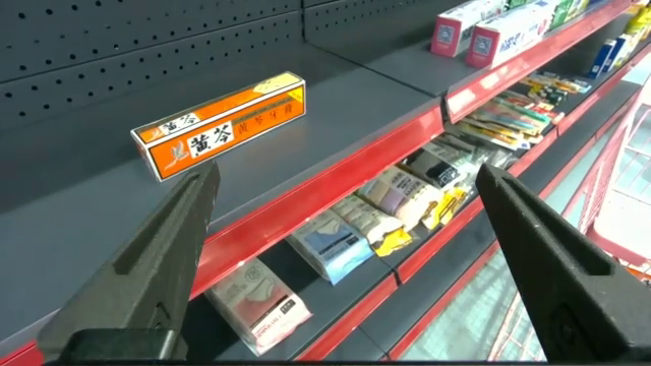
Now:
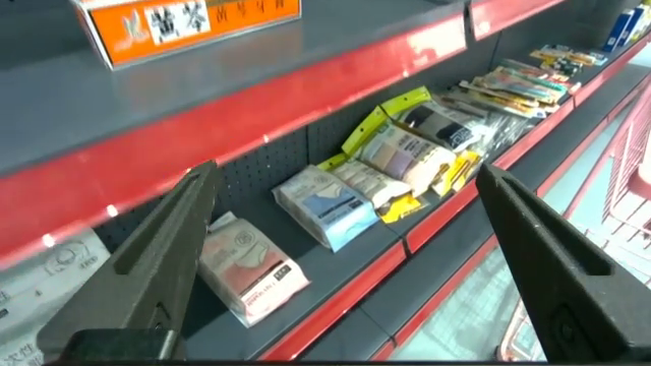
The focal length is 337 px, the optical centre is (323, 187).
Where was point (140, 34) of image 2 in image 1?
[183, 154]
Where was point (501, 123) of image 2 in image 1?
[487, 158]
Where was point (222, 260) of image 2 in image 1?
[234, 295]
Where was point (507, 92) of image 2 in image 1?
[494, 123]
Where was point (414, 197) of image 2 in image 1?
[405, 232]
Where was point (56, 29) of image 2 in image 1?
[107, 130]
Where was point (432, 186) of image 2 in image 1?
[422, 220]
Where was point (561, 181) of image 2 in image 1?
[550, 199]
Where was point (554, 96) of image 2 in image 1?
[538, 127]
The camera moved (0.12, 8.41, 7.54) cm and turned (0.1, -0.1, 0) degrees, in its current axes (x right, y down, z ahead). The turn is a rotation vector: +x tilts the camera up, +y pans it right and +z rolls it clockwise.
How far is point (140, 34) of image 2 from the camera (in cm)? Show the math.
Same point in image 1: (183, 154)
Lens distortion: small
Corrected for the turn = (183, 154) rotated by (-0.1, 0.1, 0) degrees = (184, 155)
Shift in y = 155 - 34 = 121 px
Pixels from centre = 155 - 187 = -32 px
Depth = (focal length * move down - pixels from centre * move ahead) / shift = (337 * 8.41 - (-32) * 7.54) / 121 = (2834.17 - (-241.28)) / 121 = 3075.45 / 121 = 25.4 cm
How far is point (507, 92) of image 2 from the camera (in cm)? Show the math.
Same point in image 1: (494, 123)
Lens distortion: small
Corrected for the turn = (494, 123) rotated by (-0.1, 0.1, 0) degrees = (495, 124)
Shift in y = 124 - 92 = 32 px
Pixels from centre = 124 - 187 = -63 px
Depth = (focal length * move down - pixels from centre * move ahead) / shift = (337 * 8.41 - (-63) * 7.54) / 32 = (2834.17 - (-475.02)) / 32 = 3309.19 / 32 = 103.4 cm
